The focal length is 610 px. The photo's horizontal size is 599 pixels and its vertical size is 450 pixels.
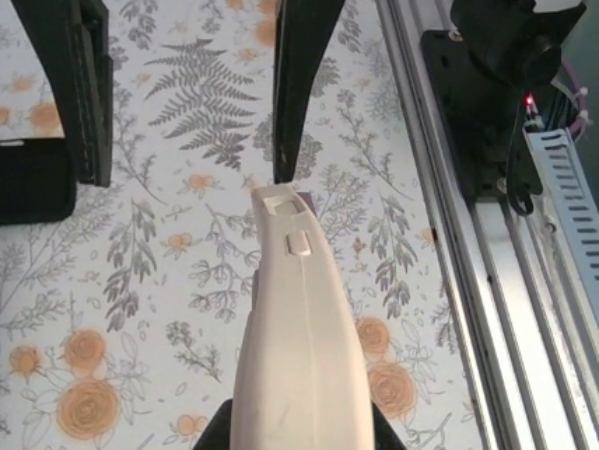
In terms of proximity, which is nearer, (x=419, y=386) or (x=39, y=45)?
(x=39, y=45)

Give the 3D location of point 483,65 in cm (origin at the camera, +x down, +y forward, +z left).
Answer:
(-13.2, 50.3, -15.2)

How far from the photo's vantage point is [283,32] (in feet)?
0.594

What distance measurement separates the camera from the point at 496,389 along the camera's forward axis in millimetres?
441

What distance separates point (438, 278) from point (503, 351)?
7.1 centimetres

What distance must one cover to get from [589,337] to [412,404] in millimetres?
153

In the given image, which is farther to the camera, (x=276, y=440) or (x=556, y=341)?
(x=556, y=341)

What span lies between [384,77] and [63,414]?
40.2cm

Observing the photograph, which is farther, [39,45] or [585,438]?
[585,438]

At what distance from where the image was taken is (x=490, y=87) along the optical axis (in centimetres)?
50.9

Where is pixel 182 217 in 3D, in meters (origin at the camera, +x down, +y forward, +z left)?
(-0.006, 0.478, 0.093)

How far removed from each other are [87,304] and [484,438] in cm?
29.4

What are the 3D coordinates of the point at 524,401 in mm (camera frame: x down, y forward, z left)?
(126, 439, -161)

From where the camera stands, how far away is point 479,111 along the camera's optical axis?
53.2 cm

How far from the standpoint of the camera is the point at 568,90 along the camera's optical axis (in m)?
0.587

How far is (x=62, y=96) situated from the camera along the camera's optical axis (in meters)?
0.179

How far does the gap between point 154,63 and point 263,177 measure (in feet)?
0.523

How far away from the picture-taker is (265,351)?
0.243ft

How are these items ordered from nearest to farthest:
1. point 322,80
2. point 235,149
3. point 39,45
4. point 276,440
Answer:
1. point 276,440
2. point 39,45
3. point 235,149
4. point 322,80

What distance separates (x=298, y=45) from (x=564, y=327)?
37.5 centimetres

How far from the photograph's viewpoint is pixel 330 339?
2.94 inches

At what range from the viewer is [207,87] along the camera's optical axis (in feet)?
1.801

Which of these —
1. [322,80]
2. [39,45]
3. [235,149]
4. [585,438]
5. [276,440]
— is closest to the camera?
[276,440]
